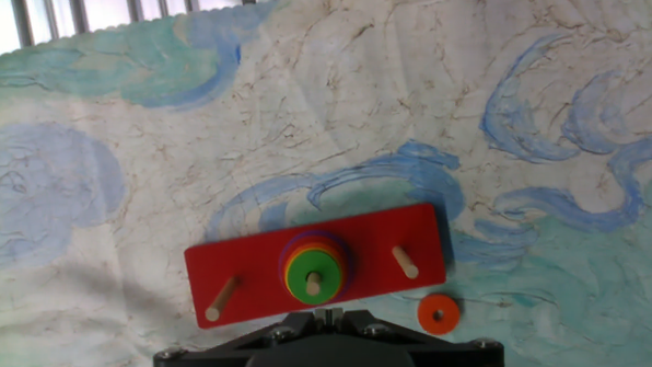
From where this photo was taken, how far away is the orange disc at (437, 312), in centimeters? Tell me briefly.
Depth: 35.8 centimetres.
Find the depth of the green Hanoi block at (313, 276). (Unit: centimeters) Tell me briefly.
About 30.7 centimetres.
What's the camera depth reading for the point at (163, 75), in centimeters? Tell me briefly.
35.2 centimetres or so.
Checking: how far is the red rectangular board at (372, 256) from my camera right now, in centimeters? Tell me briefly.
34.8 centimetres from the camera.
